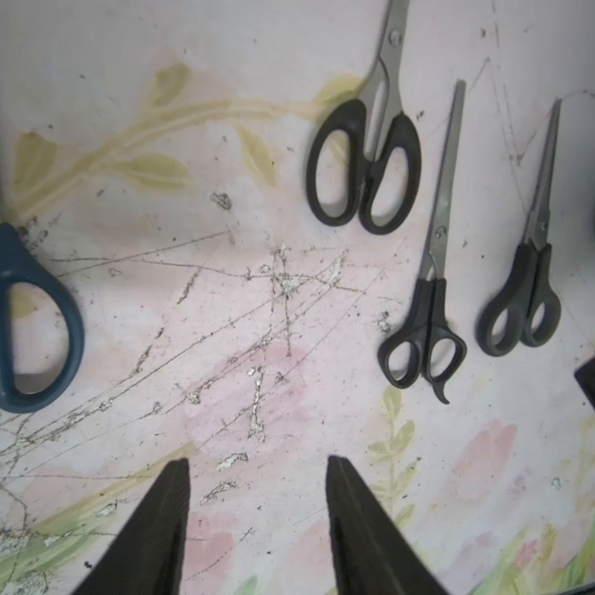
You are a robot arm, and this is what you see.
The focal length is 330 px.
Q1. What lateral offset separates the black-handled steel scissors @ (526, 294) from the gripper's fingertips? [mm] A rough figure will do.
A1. Right: 164 mm.

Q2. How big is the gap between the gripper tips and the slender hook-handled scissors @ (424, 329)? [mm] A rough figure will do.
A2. 135 mm.

